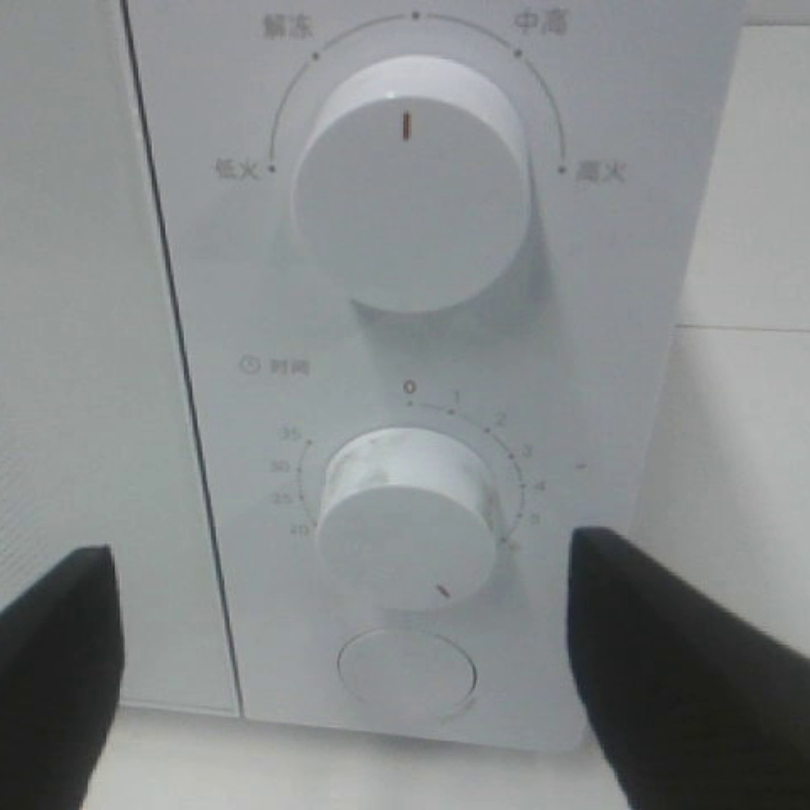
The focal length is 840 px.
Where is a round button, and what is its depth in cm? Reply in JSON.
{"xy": [410, 670], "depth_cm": 22.1}
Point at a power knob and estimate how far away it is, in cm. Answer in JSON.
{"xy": [412, 183], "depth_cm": 12.6}
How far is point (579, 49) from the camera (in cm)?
12.8
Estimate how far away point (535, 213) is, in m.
0.144
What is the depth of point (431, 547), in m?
0.169
